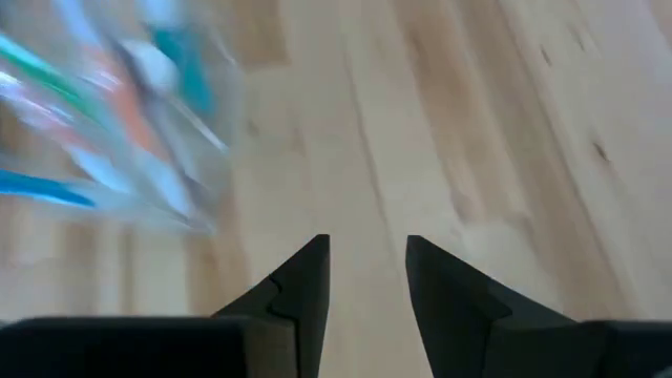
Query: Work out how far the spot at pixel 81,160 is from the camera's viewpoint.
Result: I'd estimate 10 inches.
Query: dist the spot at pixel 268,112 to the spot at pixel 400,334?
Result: approx 7 inches
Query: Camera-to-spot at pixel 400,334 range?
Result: About 8 inches.
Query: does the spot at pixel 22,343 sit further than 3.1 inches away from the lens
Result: Nope
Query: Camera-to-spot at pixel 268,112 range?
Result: 10 inches.
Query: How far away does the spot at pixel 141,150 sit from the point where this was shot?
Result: Around 10 inches.
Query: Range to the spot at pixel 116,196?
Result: About 9 inches from the camera.
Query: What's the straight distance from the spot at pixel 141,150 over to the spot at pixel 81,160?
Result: Estimated: 2 inches.
